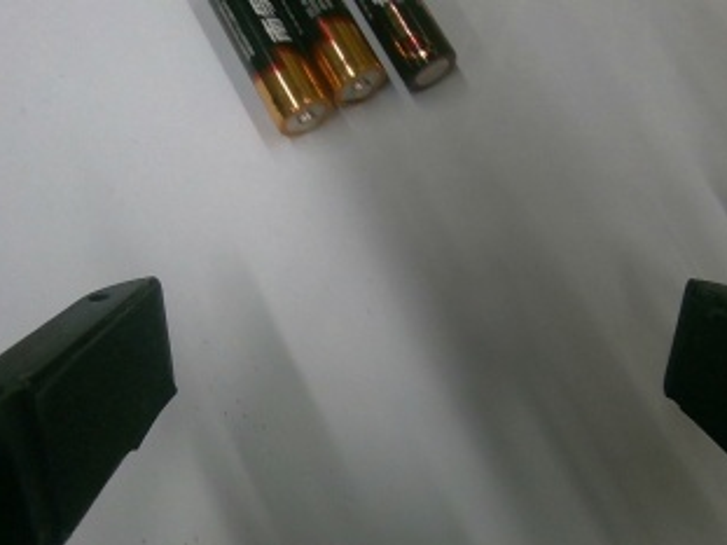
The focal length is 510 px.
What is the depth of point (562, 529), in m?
0.115
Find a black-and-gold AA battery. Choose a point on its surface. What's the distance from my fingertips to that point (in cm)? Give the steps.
Where the fingertips would meet: pixel (415, 310), depth ≈ 11.2 cm
Black-and-gold AA battery: pixel (258, 24), depth ≈ 11.8 cm
Ahead = object depth - fingertip depth = 11.8 - 11.2 = 0.6 cm
Right of the fingertips ≈ -3.6 cm
Down from the fingertips ≈ -6.6 cm
Total distance = sqrt(ahead^2 + right^2 + down^2) = sqrt(0.6^2 + (-3.6)^2 + (-6.6)^2) = 7.5 cm
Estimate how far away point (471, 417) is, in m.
0.118
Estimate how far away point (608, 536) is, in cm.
11.5
